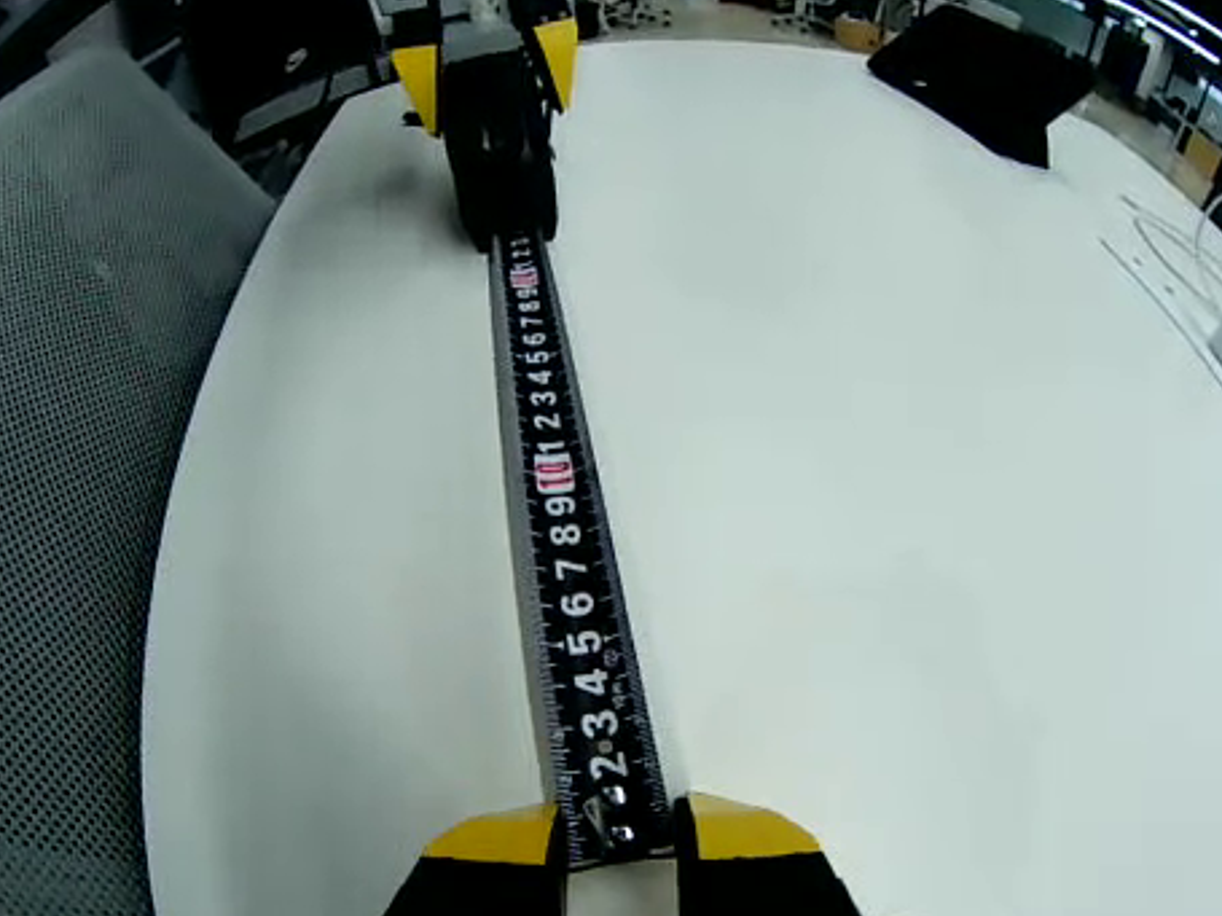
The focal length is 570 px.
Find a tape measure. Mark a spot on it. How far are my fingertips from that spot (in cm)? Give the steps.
Where the fingertips would meet: at (620, 797), depth ≈ 12.5 cm
Tape measure: at (586, 683), depth ≈ 13.5 cm
Forward = object depth - fingertip depth = 13.5 - 12.5 = 1.0 cm
Right of the fingertips ≈ -0.8 cm
Down from the fingertips ≈ -2.6 cm
Straight-line distance = √(forward² + right² + down²) = √(1.0² + (-0.8)² + (-2.6)²) = 2.9 cm
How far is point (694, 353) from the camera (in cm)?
19.5
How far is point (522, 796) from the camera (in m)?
0.13
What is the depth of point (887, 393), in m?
0.18
